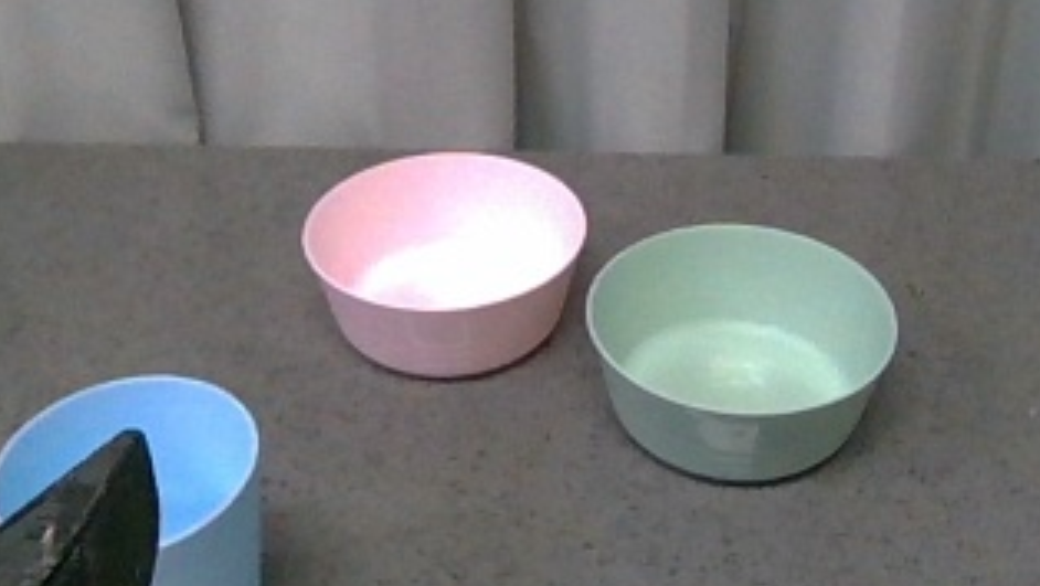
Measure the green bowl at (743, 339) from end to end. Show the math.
Real span ≈ 11.4 cm
Endpoints: (601, 354), (892, 354)
Span in pixels = 892 - 601 = 291 px
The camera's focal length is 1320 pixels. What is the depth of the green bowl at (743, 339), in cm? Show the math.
Distance = focal length × real span / span in pixels = 1320 × 11.4 / 291 = 51.7 cm
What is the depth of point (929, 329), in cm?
57.9
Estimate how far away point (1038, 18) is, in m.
0.721
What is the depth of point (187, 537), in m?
0.366
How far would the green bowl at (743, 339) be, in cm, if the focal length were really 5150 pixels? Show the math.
Distance = focal length × real span / span in pixels = 5150 × 11.4 / 291 = 201.8 cm
